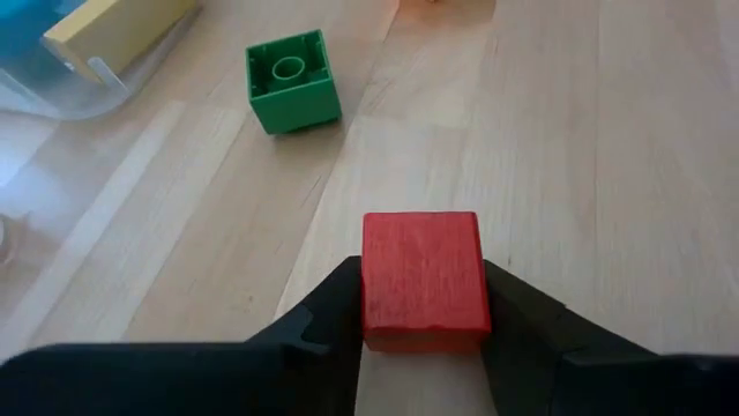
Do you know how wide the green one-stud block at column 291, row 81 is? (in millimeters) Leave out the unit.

32

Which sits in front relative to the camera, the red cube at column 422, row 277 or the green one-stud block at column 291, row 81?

red cube

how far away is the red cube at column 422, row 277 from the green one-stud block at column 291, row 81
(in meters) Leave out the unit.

0.095

